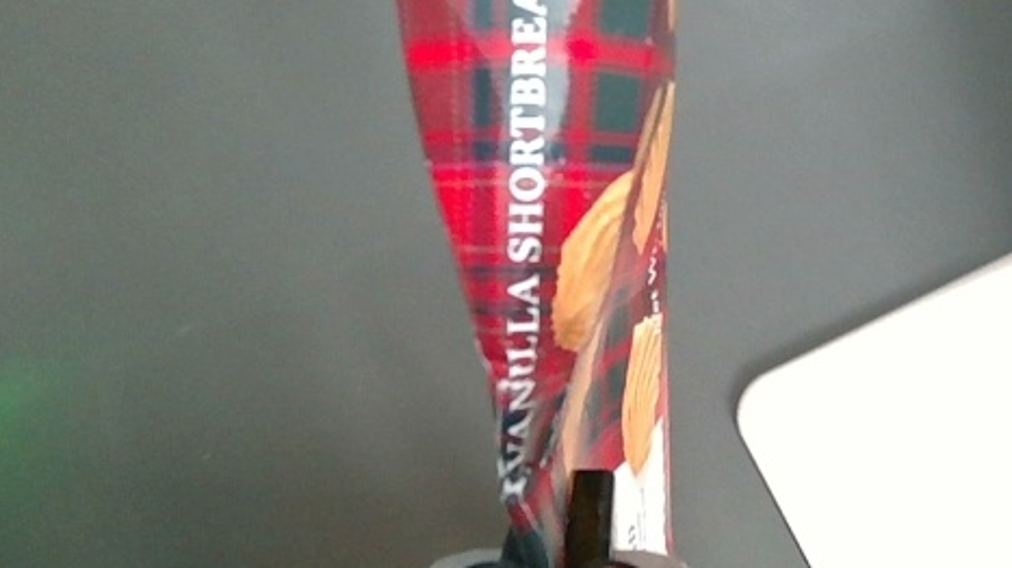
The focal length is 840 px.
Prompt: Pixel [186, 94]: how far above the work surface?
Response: Pixel [186, 94] is 0.0 cm above the work surface.

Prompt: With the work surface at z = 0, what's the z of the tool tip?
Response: The tool tip's height over the work surface is 41.9 cm.

